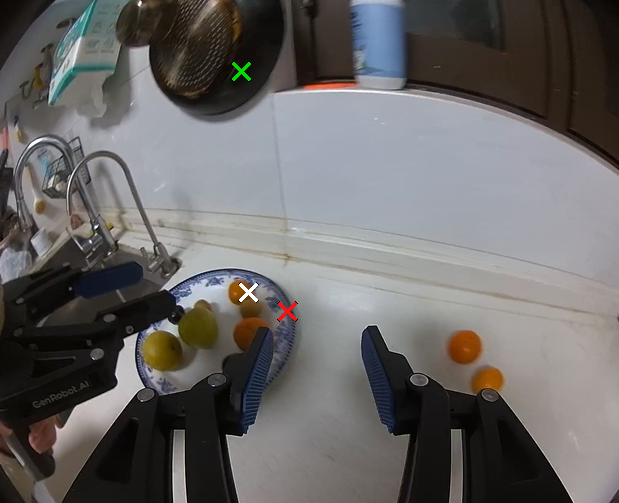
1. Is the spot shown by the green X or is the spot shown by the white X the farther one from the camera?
Looks like the spot shown by the white X.
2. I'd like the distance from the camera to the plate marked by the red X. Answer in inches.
11.6in, roughly.
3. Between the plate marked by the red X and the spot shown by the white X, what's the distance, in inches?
Approximately 2.4in.
